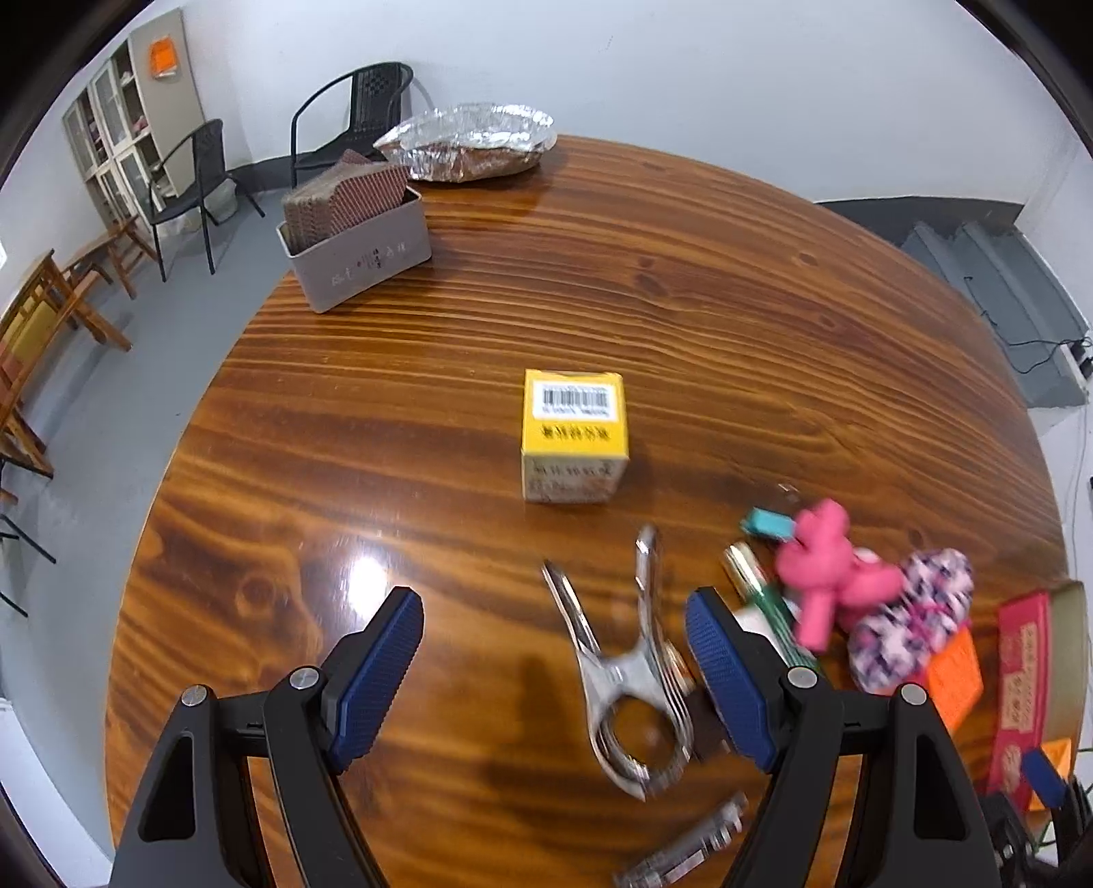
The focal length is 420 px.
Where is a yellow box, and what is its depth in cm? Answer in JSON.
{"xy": [574, 438], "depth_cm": 17.3}
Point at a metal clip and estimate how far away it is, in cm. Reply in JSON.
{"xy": [629, 677], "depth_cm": 15.2}
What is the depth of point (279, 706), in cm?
6.2
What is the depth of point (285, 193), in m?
1.659
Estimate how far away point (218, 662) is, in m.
0.162
